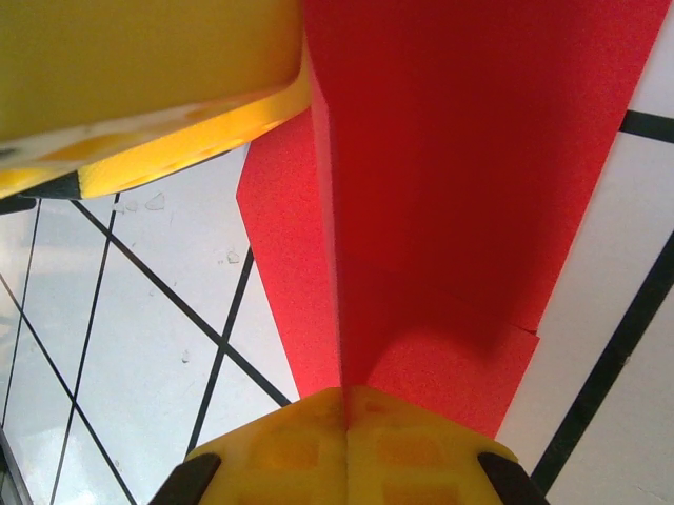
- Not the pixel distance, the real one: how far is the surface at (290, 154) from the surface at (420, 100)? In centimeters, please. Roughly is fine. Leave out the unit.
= 4
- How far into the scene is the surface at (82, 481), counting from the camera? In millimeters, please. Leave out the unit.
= 220
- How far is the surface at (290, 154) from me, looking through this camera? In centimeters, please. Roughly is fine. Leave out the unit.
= 13
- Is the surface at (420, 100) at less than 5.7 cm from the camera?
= No.
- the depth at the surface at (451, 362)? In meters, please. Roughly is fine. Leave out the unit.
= 0.09
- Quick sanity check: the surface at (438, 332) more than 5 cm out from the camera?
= Yes.
